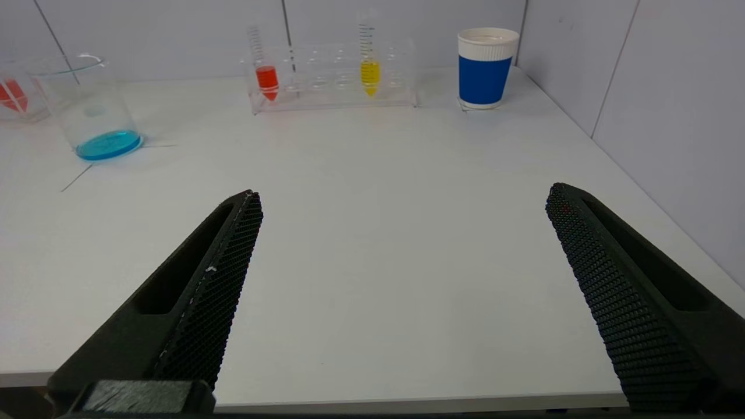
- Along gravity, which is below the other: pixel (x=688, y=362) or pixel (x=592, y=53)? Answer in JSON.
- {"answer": "pixel (x=592, y=53)"}
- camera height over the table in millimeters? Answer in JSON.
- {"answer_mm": 214}
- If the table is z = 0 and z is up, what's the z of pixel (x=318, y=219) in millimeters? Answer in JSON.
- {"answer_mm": 0}
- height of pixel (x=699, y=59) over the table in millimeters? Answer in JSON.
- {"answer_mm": 118}
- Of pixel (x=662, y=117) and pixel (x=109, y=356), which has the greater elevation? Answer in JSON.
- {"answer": "pixel (x=109, y=356)"}
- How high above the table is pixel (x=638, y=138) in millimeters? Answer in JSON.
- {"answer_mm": 36}
